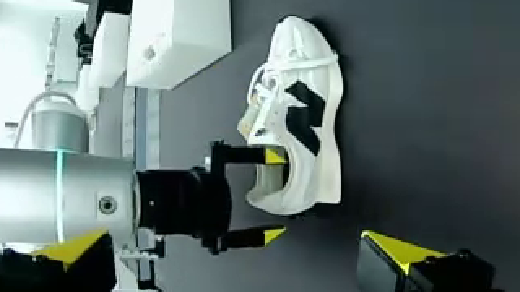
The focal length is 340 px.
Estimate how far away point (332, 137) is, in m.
0.455
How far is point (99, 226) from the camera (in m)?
0.291
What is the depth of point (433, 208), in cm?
32.6
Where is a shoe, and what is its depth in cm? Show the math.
Position in the image: (294, 96)
Edge pixels: (288, 215), (294, 17)
Span in the image = sqrt((294 - 288)^2 + (215 - 17)^2) = 198 px
Real span: about 27.9 cm
Distance from the camera = focal length * real span / span in the image = 340 * 27.9 / 198 = 47.9 cm
